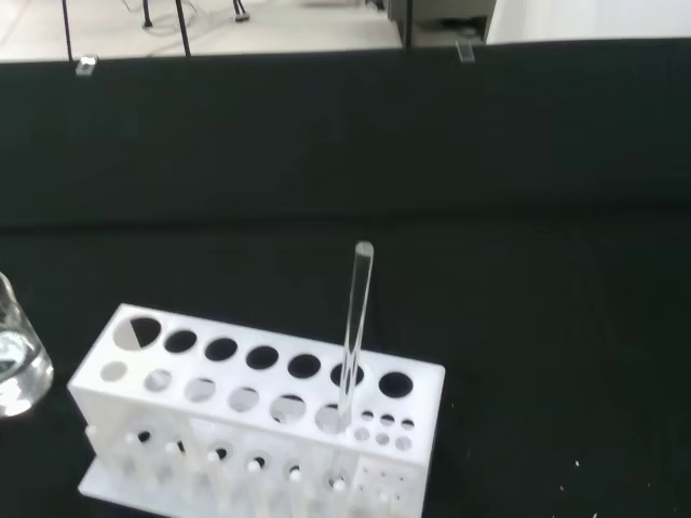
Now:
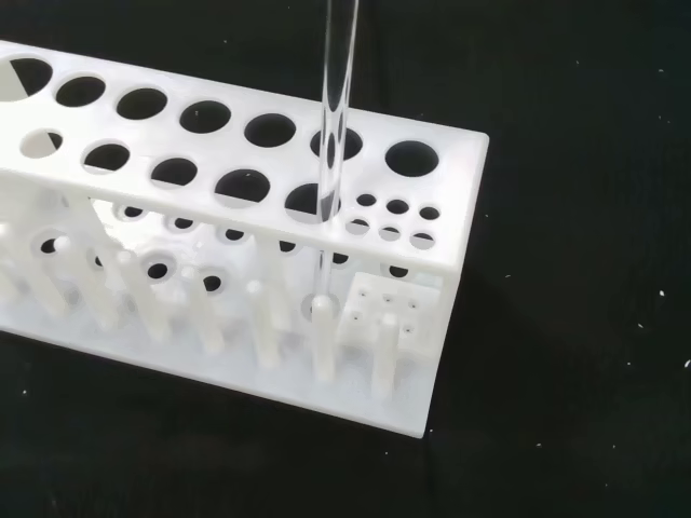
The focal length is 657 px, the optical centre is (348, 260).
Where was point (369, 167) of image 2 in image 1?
[369, 391]
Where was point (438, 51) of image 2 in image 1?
[416, 275]
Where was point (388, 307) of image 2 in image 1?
[383, 480]
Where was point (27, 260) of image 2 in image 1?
[142, 456]
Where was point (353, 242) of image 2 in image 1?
[359, 446]
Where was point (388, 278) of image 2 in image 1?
[382, 461]
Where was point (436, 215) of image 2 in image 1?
[412, 425]
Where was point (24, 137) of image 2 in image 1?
[146, 377]
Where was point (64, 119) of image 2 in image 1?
[171, 362]
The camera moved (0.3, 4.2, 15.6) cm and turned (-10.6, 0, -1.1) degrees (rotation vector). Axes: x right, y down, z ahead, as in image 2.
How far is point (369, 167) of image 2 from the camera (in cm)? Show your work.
Same point in image 1: (369, 391)
Lens distortion: small
Without the rotation = (369, 391) rotated by (10.6, 0, 1.1) degrees = (367, 268)
Disparity in y = 268 - 167 = 101 px
Pixels from centre = 268 - 260 = 8 px
Depth = (focal length * move down - pixels from centre * move ahead) / disparity = (657 * 4.2 - 8 * 15.6) / 101 = (2759.4 - 124.8) / 101 = 2634.6 / 101 = 26.1 cm
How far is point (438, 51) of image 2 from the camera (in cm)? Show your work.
Same point in image 1: (416, 275)
Lens distortion: small
Without the rotation = (416, 275) rotated by (10.6, 0, 1.1) degrees = (418, 154)
Disparity in y = 154 - 51 = 103 px
Pixels from centre = 154 - 260 = -106 px
Depth = (focal length * move down - pixels from centre * move ahead) / disparity = (657 * 4.2 - (-106) * 15.6) / 103 = (2759.4 - (-1653.6)) / 103 = 4413 / 103 = 42.8 cm
